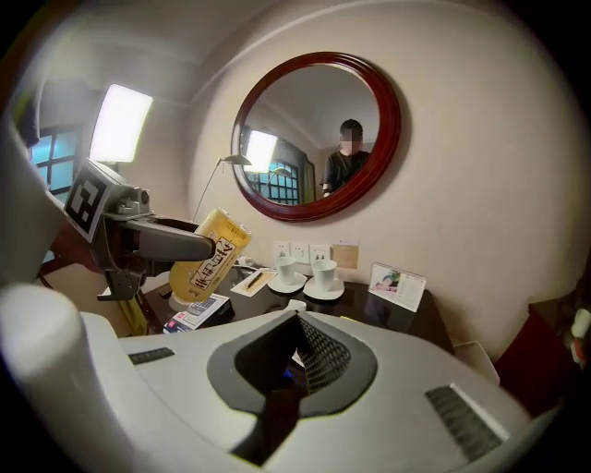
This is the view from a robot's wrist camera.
Find a bottle. Give the pixel, then the depth in inches. If something is missing from the image, reply 'NOT_FOUND'. (211, 255), 5 inches
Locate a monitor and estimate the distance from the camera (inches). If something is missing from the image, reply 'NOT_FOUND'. NOT_FOUND
Assess if the spot at pixel (259, 249) is at a larger distance from the camera than the spot at pixel (321, 219). Write 1 for yes and 0 for no. 1
